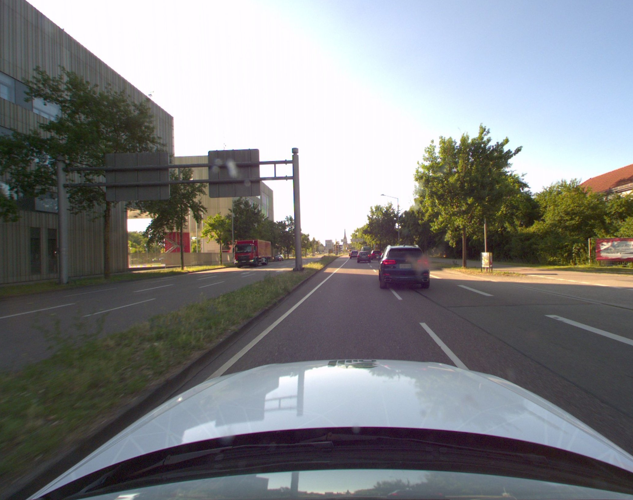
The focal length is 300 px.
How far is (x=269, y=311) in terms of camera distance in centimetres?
754

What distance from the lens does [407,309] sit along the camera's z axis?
24.4ft

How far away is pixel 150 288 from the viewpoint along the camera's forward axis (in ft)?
53.8

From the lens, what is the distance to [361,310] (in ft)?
24.9

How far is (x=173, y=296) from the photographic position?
11.9 m

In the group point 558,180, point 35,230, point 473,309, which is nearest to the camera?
point 473,309

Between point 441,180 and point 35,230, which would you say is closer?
point 441,180

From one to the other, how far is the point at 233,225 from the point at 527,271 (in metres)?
42.7

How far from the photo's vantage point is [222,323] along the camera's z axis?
5.72 meters

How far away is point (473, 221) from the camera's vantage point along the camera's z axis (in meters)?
20.0

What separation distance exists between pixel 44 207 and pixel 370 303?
30.1 metres

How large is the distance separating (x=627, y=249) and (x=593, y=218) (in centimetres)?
519

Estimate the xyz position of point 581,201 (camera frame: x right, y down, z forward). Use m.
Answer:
(23.17, -4.18, 23.33)

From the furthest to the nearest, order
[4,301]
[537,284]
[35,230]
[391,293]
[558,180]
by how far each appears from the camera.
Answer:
1. [35,230]
2. [558,180]
3. [4,301]
4. [537,284]
5. [391,293]

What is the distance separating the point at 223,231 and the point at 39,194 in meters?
22.9

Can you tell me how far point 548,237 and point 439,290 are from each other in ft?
57.6

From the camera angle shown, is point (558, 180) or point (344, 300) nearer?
point (344, 300)

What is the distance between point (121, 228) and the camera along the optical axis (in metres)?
34.7

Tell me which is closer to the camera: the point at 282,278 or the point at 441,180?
the point at 282,278

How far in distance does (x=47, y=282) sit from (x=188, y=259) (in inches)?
997

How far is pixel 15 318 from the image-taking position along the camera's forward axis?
9.17m

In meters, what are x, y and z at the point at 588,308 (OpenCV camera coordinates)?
(6.85, 1.46, 6.74)

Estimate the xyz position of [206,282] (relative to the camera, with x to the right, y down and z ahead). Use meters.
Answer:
(-6.24, 1.85, 17.94)
